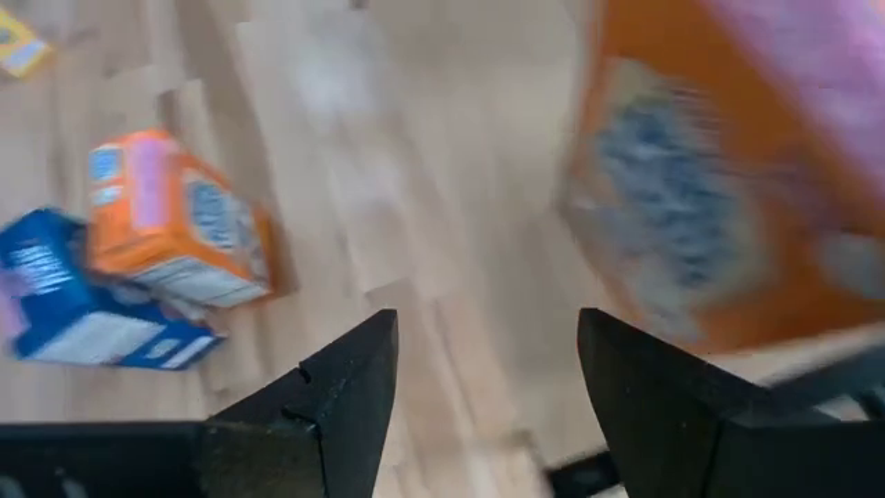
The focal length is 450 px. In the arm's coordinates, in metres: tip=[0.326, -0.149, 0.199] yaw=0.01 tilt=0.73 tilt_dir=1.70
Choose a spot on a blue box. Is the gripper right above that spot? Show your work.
Blue box: at (85, 318)
Where the gripper would land: (497, 358)
Error right in the picture ≈ -0.202 m
Error up in the picture ≈ 0.025 m
Picture right, in the arm's axes = (cos(yaw), sin(yaw)) = (cos(0.01), sin(0.01)) = (1.000, 0.010)
Picture up, in the arm's axes = (-sin(yaw), cos(yaw)) = (-0.010, 1.000)
Move = error right × picture right + error up × picture up = -0.202 × (1.000, 0.010) + 0.025 × (-0.010, 1.000) = (-0.202, 0.023) m
New position = tip + move = (0.326, -0.149) + (-0.202, 0.023) = (0.124, -0.126) m
Distance to move = √((-0.202)² + 0.023²) = 0.203 m
Lined up (within 0.02 m)? 0.203 ≥ 0.02, so no
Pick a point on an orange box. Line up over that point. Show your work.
Orange box: at (180, 237)
Where the gripper would land: (497, 358)
Error right in the picture ≈ -0.165 m
Error up in the picture ≈ 0.069 m
Picture right, in the arm's axes = (cos(yaw), sin(yaw)) = (cos(0.01), sin(0.01)) = (1.000, 0.010)
Picture up, in the arm's axes = (-sin(yaw), cos(yaw)) = (-0.010, 1.000)
Move = error right × picture right + error up × picture up = -0.165 × (1.000, 0.010) + 0.069 × (-0.010, 1.000) = (-0.166, 0.067) m
New position = tip + move = (0.326, -0.149) + (-0.166, 0.067) = (0.160, -0.082) m
Distance to move = √((-0.166)² + 0.067²) = 0.179 m
Already lined up (within 0.02 m)? 0.179 ≥ 0.02, so no
